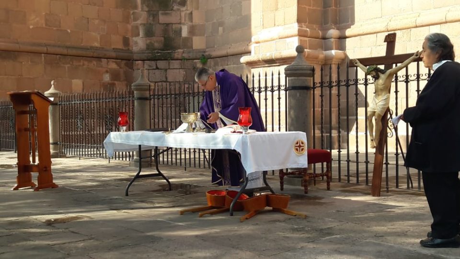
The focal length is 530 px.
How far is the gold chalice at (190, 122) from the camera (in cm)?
650.8
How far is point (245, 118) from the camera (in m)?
5.64
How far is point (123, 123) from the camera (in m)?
7.56
